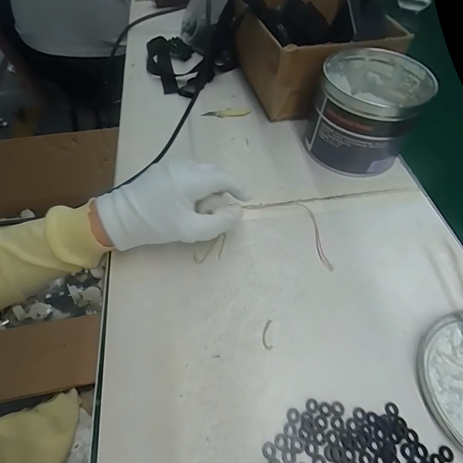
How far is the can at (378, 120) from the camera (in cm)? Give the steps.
Endpoints: (389, 50), (354, 176)
Actual size ≈ 17.1 cm
Size in pixels = √((389 - 354)² + (176 - 50)²) = 131 px
Focal length ≈ 300 px
Distance = focal length × actual size / size in pixels = 300 × 17.1 / 131 = 39.2 cm
